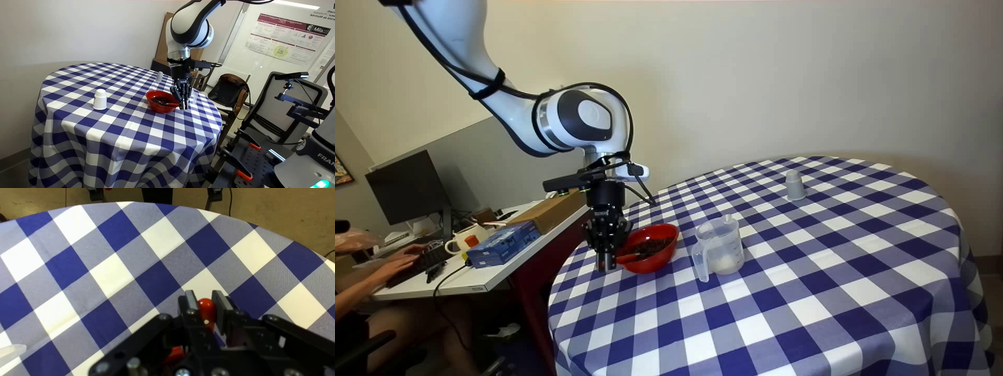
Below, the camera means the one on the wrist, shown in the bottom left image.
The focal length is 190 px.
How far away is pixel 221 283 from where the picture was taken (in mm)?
240

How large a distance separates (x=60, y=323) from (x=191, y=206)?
986 millimetres

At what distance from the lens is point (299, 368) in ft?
0.246

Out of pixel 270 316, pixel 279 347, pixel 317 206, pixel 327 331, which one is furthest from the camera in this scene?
pixel 317 206

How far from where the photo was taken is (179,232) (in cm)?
25.1

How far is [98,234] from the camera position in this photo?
0.825ft

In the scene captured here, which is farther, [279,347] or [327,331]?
[327,331]

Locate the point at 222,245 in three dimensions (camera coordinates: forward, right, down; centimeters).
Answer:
(24.7, 7.1, -4.7)

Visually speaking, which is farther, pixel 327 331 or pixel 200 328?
pixel 327 331

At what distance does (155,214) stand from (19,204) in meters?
1.213

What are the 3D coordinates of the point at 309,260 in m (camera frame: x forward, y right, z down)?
(0.243, 0.180, -0.027)

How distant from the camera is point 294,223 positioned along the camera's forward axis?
1044 millimetres

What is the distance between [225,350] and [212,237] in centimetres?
18.1

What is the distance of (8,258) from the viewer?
248 mm

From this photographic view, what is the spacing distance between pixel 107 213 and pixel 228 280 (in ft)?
0.595

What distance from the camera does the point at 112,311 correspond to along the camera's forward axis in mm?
235

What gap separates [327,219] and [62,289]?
52.17 inches

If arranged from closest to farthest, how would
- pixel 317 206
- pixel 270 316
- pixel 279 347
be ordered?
pixel 279 347
pixel 270 316
pixel 317 206

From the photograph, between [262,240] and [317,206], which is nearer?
[262,240]

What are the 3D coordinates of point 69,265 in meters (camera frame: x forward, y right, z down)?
(0.245, -0.125, -0.020)

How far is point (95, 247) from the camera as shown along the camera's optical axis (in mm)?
249

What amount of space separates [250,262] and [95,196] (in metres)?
0.272

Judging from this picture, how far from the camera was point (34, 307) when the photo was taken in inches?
9.33
